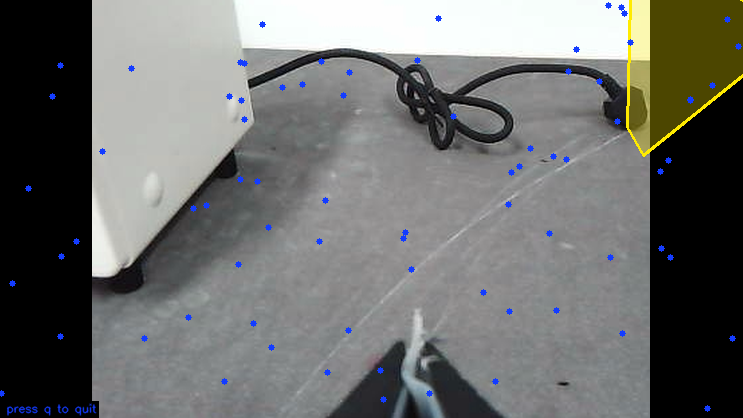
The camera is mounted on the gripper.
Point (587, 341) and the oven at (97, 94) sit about 26.3 centimetres from each other.
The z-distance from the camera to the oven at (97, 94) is 29.0 centimetres.
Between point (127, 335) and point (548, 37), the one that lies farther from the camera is point (548, 37).
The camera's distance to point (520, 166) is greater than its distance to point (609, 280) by 13.2 centimetres.
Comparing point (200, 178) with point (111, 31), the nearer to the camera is point (111, 31).
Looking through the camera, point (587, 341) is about 29.9 centimetres away.
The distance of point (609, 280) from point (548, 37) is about 43.4 centimetres.
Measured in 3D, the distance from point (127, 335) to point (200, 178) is 11.7 centimetres.
